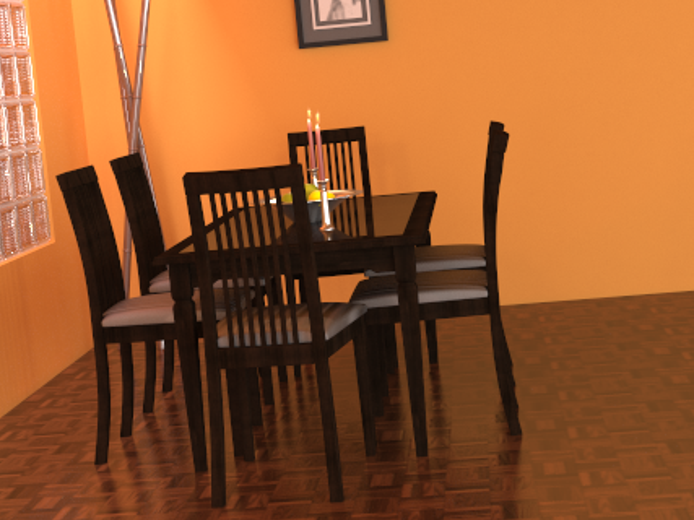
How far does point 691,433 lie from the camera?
3.70 meters

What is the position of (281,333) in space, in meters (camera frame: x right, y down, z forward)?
(-0.15, 0.17, 3.40)

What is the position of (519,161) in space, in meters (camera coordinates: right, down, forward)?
(0.69, -0.40, 5.77)

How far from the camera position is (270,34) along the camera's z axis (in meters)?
5.79

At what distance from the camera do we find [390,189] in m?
5.83

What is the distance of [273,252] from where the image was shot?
336 centimetres

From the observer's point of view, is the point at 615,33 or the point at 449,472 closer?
the point at 449,472

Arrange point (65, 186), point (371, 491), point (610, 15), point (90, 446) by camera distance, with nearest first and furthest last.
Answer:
1. point (371, 491)
2. point (65, 186)
3. point (90, 446)
4. point (610, 15)

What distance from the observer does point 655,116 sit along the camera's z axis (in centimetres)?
570

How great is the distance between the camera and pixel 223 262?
3390mm

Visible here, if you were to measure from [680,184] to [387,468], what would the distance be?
256 cm

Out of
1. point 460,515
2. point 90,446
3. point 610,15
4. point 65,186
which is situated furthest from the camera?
point 610,15

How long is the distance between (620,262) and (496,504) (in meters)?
2.69

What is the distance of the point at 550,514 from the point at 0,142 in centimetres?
256

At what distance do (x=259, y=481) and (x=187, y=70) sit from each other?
8.54 feet

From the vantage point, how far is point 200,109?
19.2 ft

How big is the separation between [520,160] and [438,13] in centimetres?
67

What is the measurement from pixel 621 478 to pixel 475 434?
1.96 feet

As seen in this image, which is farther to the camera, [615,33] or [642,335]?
[615,33]

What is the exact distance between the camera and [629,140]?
18.8 ft

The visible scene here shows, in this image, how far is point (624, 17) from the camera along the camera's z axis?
5659mm

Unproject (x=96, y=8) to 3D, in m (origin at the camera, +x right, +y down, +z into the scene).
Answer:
(-1.02, -1.02, 5.83)
